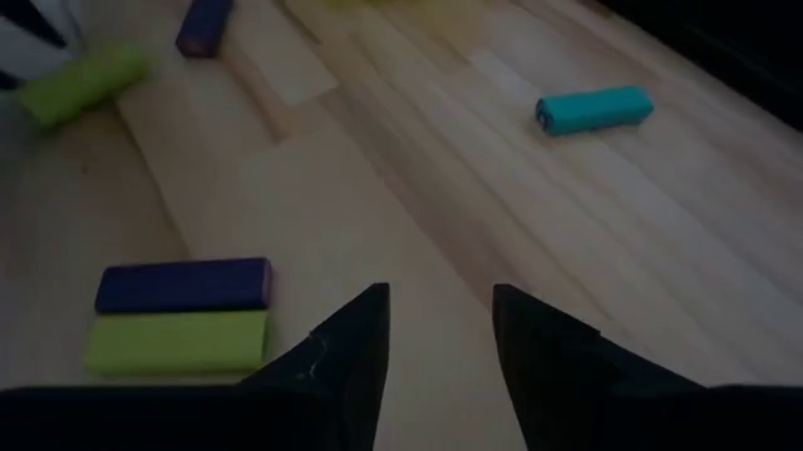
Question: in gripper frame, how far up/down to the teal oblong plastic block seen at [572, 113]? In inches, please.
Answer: up: 1.3

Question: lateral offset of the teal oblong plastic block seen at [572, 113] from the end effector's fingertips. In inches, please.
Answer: right: 3.9

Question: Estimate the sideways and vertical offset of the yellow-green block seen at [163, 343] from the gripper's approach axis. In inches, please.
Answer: left: 4.6, down: 2.1

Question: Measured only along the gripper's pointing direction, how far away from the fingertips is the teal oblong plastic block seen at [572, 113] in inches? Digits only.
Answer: 7.0

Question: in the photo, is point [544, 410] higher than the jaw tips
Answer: no

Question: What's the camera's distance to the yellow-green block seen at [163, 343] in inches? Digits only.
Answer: 6.9

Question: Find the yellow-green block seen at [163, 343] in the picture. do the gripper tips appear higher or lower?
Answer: higher

